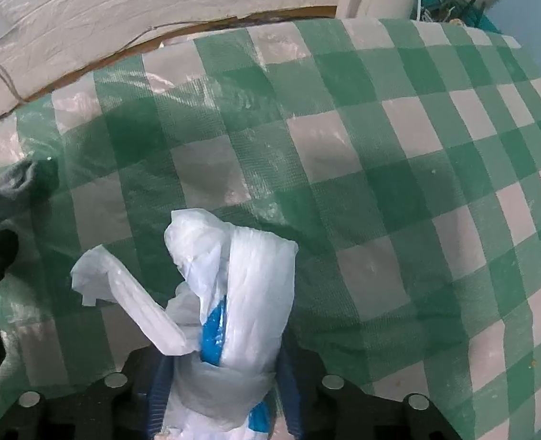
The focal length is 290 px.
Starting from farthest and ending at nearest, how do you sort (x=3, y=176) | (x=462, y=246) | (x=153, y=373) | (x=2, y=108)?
(x=2, y=108)
(x=462, y=246)
(x=3, y=176)
(x=153, y=373)

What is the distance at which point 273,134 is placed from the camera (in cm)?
14.3

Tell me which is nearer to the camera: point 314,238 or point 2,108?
point 314,238

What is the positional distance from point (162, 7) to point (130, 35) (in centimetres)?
10.9

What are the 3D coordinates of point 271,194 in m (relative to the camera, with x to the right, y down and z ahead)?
(0.001, -0.012, 0.138)

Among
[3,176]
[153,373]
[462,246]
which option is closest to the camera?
[153,373]

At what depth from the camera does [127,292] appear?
0.253 ft

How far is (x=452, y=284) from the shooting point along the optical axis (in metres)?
0.133

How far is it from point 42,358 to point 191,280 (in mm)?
108

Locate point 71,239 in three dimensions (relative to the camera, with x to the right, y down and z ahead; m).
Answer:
(-0.101, 0.008, 0.126)

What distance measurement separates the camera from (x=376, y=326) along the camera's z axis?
0.127m

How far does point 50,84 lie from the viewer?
0.569 m

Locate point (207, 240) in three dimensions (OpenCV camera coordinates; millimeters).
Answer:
(-21, 7, 95)

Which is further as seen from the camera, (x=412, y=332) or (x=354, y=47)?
(x=354, y=47)

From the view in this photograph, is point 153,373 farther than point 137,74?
No

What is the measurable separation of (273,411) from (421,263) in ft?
0.332

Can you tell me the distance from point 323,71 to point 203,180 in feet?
0.296

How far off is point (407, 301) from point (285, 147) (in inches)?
3.78

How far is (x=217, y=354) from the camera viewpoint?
9.0cm

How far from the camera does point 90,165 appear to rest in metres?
0.132

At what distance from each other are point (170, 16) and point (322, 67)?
62.2cm

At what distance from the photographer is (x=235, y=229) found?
0.101 metres

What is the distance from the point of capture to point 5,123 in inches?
4.88
